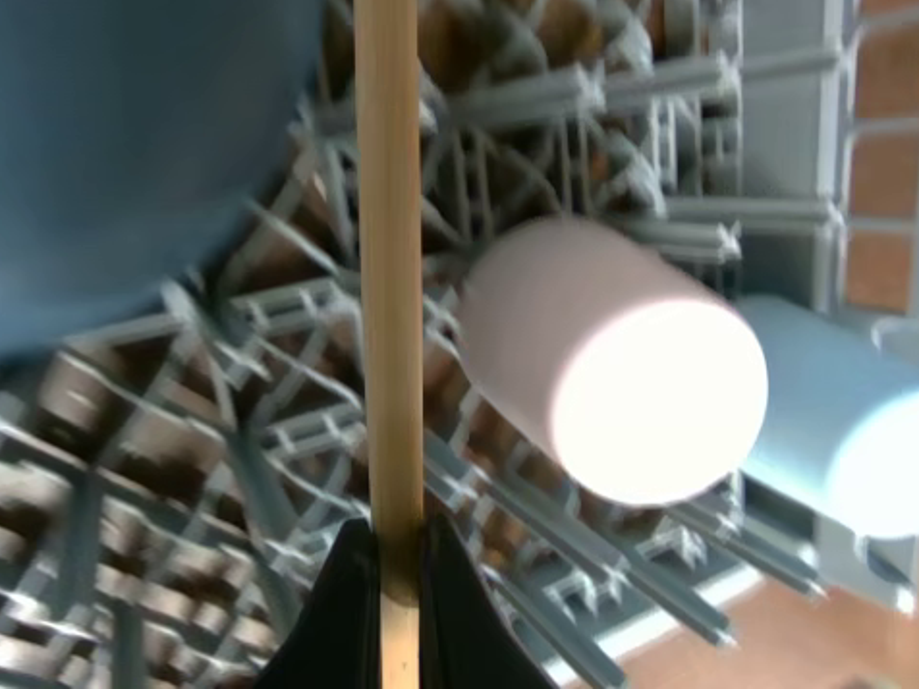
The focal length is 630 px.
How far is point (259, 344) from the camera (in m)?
0.23
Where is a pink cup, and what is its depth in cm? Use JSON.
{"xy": [620, 383], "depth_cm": 15.1}
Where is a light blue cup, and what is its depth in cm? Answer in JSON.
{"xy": [852, 429], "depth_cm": 20.5}
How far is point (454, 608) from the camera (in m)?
0.06
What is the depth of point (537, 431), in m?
0.16
